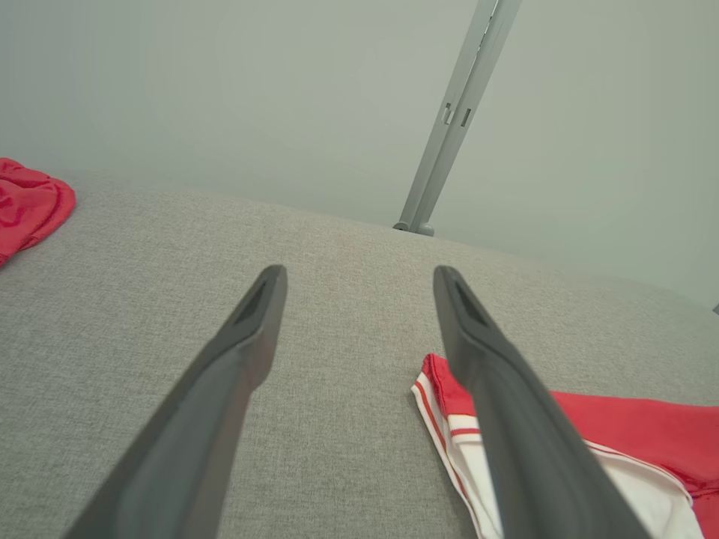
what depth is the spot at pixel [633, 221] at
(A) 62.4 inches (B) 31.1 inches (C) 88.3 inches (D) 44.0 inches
B
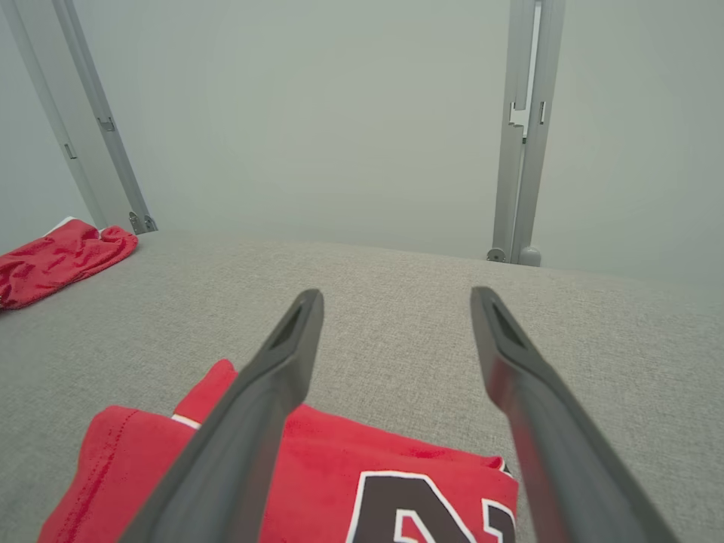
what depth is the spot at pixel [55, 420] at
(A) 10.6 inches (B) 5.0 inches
A
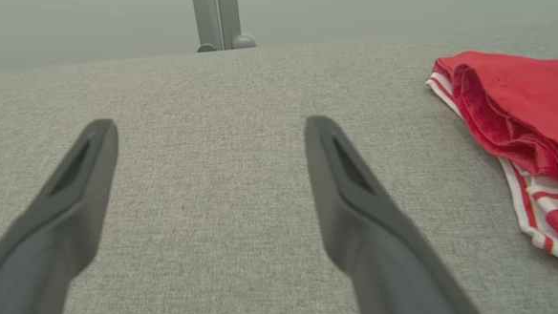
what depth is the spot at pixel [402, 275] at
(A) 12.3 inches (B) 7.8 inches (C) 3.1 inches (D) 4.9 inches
C
